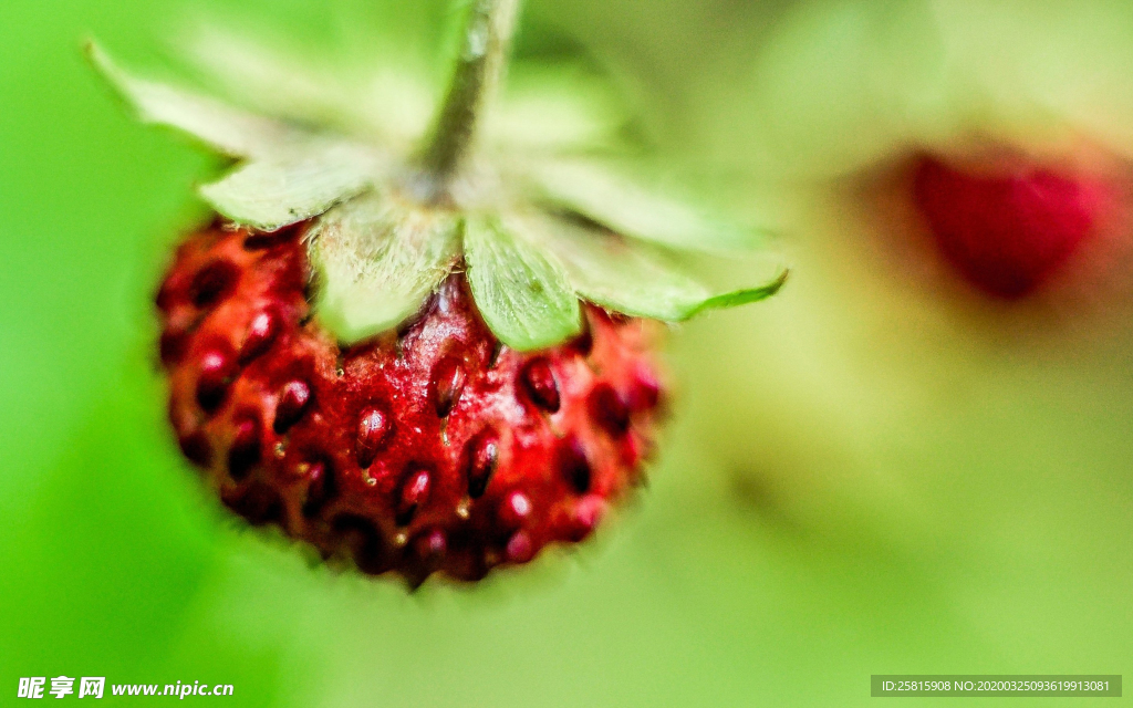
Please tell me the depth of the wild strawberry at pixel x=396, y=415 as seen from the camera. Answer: I'd estimate 1.4 in.
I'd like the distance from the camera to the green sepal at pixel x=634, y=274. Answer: 1.4 in.
